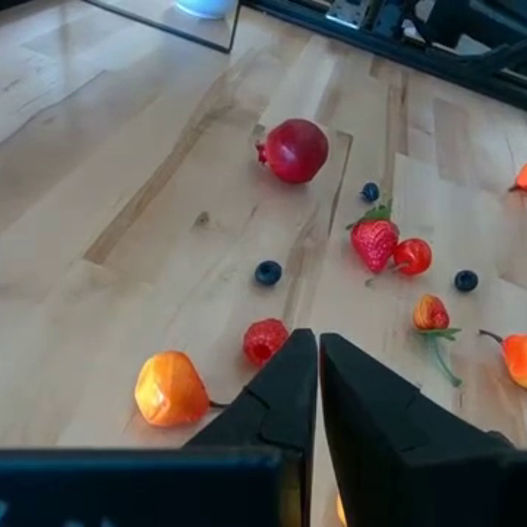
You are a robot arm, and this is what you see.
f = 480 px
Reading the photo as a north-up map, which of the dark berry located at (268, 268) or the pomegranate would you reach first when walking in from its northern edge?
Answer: the pomegranate
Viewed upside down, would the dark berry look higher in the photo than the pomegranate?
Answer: yes
